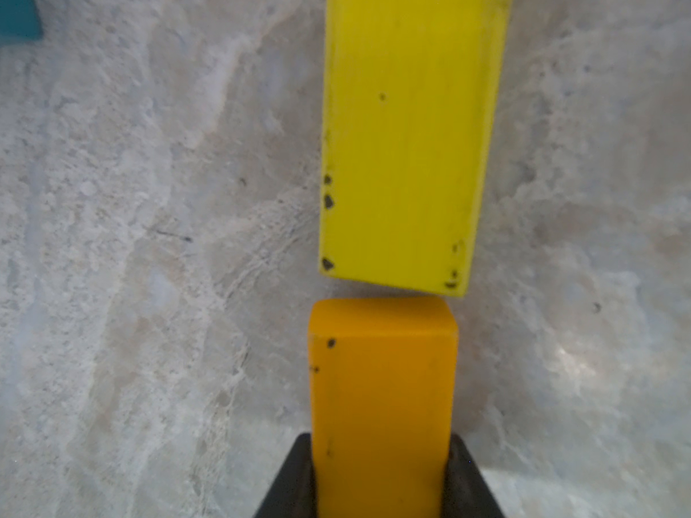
does the yellow block at (412, 101) fall within 4 inches of gripper tips
(yes/no)
Answer: Yes
What's the end-effector-frame vertical offset between the gripper's line and the amber block at (380, 369)?
Answer: A correction of 1.3 inches up.
